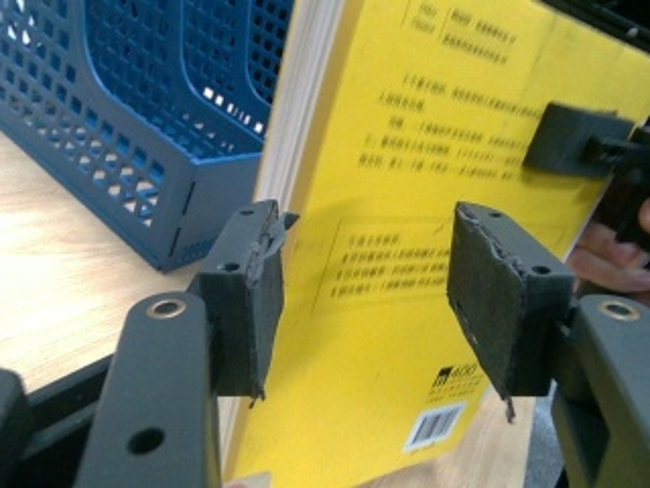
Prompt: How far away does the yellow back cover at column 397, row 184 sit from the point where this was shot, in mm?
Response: 135 millimeters

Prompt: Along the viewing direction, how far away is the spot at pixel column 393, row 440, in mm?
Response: 214 millimeters

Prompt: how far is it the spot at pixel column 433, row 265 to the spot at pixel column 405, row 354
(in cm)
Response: 4.3 centimeters

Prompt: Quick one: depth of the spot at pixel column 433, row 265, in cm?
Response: 16.3 centimeters

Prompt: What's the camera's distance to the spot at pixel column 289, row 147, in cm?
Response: 12.4 centimeters

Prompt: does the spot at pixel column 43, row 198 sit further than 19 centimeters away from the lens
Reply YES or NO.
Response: YES

